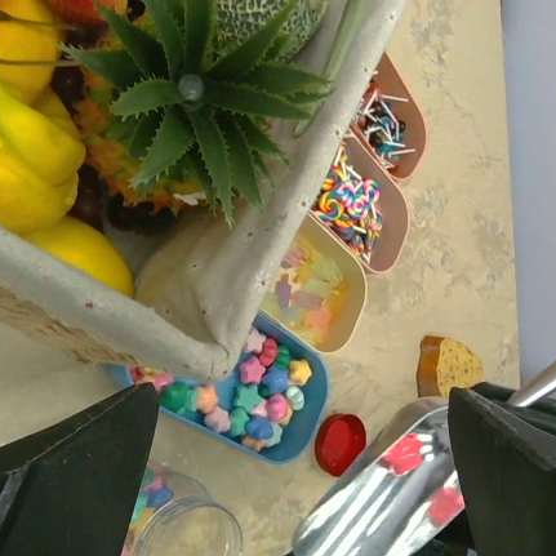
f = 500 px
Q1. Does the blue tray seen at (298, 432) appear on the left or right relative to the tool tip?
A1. Left.

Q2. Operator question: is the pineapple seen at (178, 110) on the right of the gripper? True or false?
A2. False.

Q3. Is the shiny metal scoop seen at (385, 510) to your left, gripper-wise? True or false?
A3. False.

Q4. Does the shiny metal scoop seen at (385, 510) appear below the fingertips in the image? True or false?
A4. True.

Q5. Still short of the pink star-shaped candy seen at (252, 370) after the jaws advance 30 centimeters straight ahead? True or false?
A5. False.

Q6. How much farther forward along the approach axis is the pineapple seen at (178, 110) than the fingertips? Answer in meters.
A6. About 0.106 meters.

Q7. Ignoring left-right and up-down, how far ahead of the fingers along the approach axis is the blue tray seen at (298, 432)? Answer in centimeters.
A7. About 14.0 centimeters.

